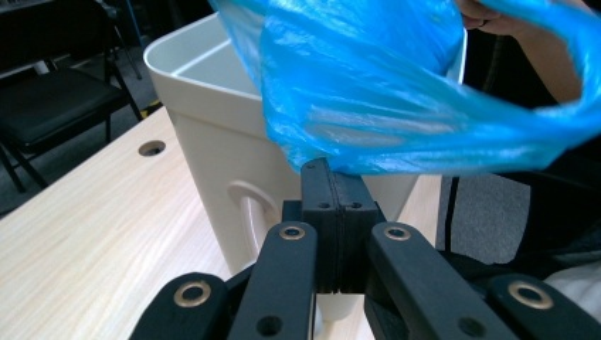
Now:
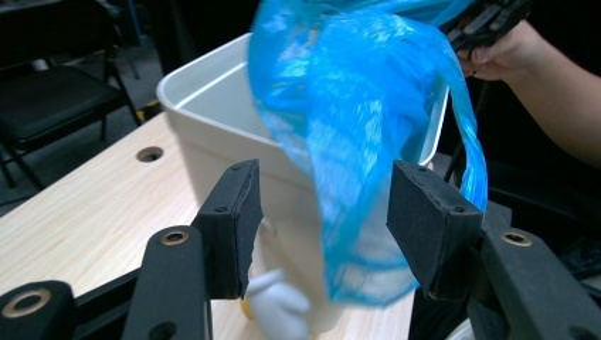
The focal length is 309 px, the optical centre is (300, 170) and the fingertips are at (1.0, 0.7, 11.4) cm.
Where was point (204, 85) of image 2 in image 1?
[203, 53]
